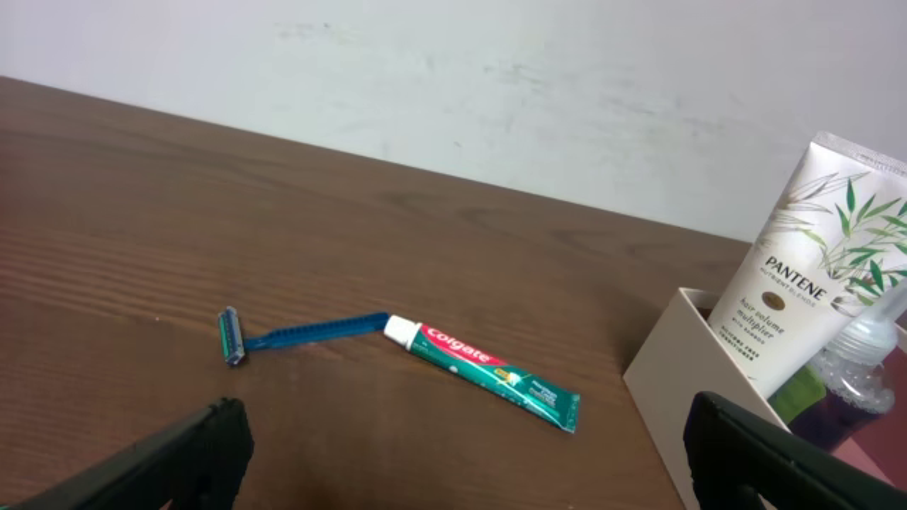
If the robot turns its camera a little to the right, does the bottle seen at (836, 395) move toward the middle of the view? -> yes
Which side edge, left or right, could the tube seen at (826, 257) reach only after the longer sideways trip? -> left
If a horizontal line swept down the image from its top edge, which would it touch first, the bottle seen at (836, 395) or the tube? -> the tube
